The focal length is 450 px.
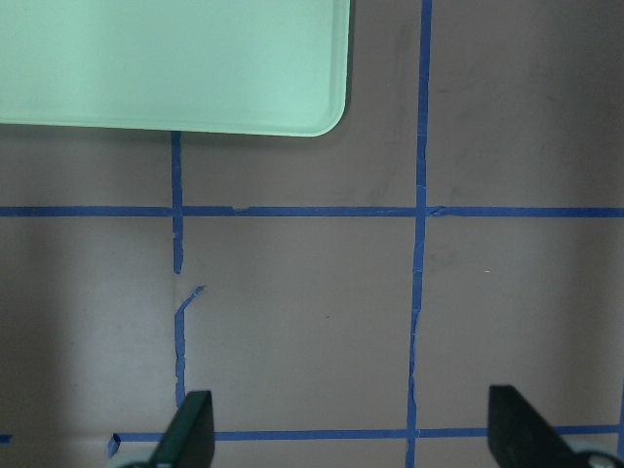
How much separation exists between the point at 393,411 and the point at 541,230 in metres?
0.246

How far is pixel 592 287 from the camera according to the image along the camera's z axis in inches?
18.81

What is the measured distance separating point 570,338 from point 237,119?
1.370ft

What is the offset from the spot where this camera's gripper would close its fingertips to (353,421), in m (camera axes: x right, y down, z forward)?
(0.031, 0.141, 0.322)

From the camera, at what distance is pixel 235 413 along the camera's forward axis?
477 mm

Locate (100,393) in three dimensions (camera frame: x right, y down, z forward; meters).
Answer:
(-0.220, 0.164, 0.468)

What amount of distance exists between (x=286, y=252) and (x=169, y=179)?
13.6 cm

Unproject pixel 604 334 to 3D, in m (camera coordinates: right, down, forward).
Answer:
(0.313, 0.106, 0.484)

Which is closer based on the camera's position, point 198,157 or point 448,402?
point 198,157

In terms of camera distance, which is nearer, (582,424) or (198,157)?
(198,157)

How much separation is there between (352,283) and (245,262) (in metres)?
0.112

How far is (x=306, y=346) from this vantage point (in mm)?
472

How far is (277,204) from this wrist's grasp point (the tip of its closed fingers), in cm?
31.2

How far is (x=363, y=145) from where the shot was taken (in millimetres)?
452

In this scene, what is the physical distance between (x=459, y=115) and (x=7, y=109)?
0.441 m

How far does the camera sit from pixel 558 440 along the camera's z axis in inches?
4.40

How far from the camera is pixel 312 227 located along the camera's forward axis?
459 millimetres

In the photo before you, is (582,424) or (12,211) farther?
(582,424)

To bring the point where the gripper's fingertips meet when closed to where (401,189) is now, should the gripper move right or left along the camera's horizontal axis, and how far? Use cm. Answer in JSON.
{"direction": "right", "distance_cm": 7.7}

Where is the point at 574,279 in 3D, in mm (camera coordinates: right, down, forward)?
(276, 46, 476)

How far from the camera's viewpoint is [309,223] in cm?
45.9

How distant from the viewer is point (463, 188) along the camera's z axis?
461 mm

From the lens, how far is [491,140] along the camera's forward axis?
45.7 cm

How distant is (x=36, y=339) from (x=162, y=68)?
30.1 cm

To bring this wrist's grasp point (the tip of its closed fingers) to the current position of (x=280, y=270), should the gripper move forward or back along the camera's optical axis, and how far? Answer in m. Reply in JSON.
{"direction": "forward", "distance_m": 0.302}
